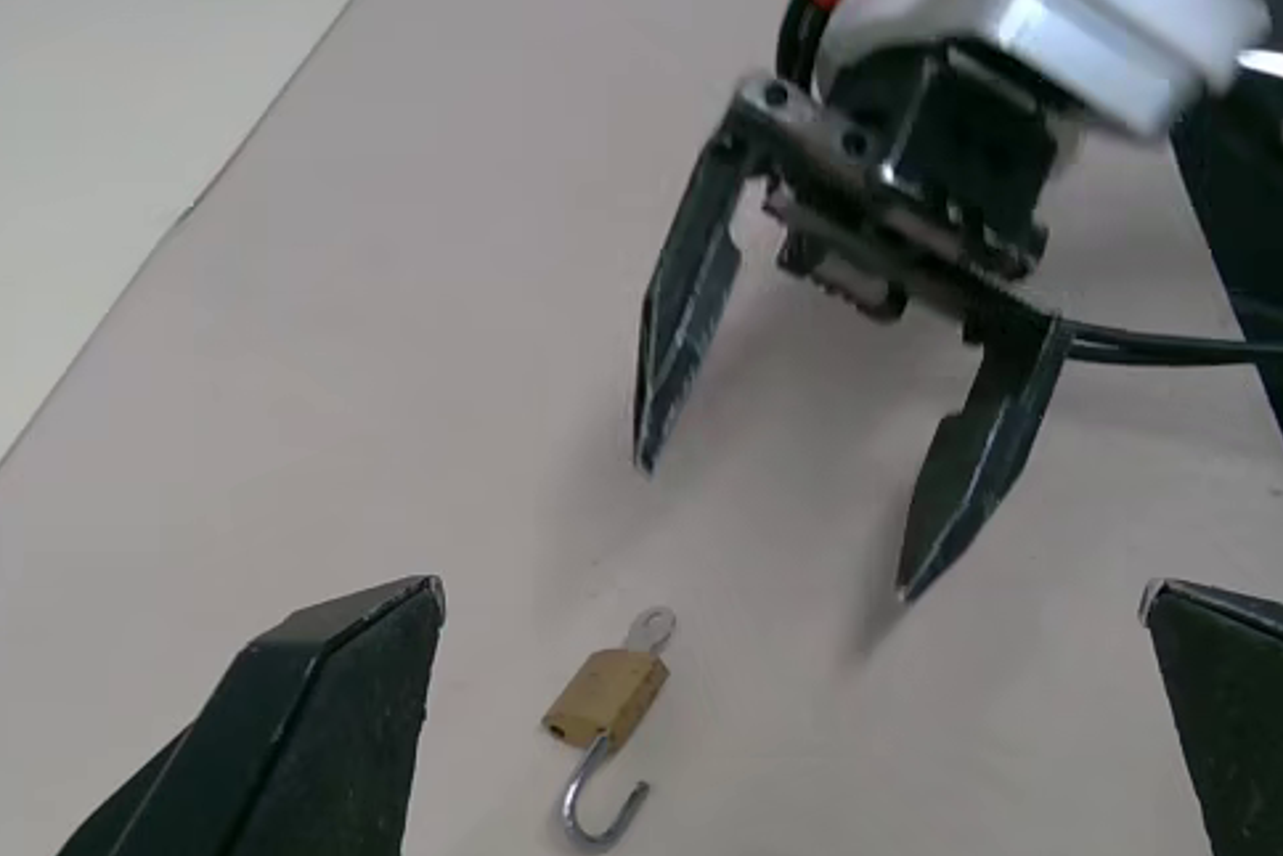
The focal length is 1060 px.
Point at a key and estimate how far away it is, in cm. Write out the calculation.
Location: (611, 693)
Endpoints: (591, 657), (650, 702)
Size in pixels = √((650 - 591)² + (702 - 657)²) = 74 px
Actual size ≈ 1.8 cm
Distance from the camera = focal length · actual size / size in pixels = 1060 · 1.8 / 74 = 25.8 cm
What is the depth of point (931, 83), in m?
0.203
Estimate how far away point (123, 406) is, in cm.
29.4
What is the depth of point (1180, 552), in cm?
28.1
